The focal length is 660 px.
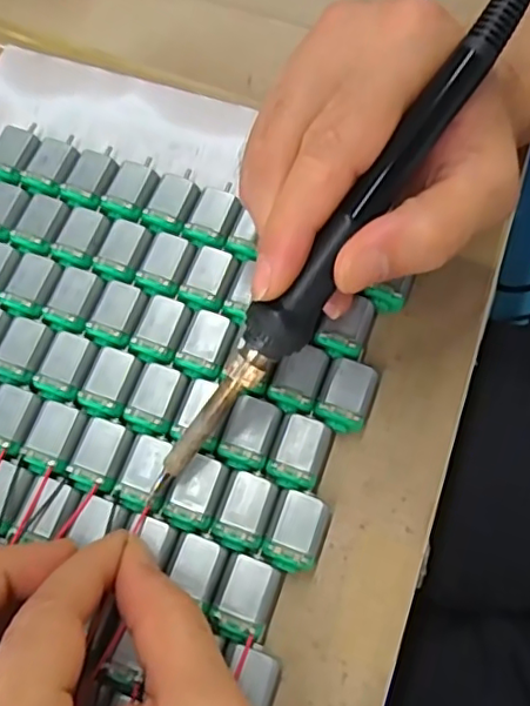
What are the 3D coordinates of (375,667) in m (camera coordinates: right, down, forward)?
(0.039, 0.110, 0.236)

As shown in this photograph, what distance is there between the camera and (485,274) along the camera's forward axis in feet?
0.924

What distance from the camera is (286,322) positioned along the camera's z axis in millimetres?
213

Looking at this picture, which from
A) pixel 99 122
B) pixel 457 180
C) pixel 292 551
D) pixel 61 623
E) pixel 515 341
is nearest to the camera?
pixel 61 623

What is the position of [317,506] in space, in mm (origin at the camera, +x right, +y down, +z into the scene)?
(19, 55, 240)

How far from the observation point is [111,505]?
0.789 ft

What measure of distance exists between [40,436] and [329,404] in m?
0.109

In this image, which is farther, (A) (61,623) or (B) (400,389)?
(B) (400,389)

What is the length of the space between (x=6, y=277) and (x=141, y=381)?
7.4cm

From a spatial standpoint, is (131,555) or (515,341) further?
(515,341)

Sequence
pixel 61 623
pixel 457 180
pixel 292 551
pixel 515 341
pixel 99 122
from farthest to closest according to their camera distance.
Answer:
1. pixel 515 341
2. pixel 99 122
3. pixel 292 551
4. pixel 457 180
5. pixel 61 623

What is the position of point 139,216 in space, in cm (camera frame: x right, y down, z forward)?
(-5.4, -5.8, 28.0)

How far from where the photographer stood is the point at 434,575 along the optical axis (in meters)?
0.370

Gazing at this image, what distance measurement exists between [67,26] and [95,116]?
0.057 m

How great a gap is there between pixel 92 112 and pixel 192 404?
15.7 cm

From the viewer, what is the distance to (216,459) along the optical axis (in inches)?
9.68

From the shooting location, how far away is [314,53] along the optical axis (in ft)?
0.696

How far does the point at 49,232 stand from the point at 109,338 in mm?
56

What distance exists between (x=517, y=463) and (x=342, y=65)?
0.244 m

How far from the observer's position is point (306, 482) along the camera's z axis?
0.796ft

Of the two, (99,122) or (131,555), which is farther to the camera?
(99,122)

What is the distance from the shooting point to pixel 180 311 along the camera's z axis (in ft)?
0.864

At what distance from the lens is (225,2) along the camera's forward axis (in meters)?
0.330
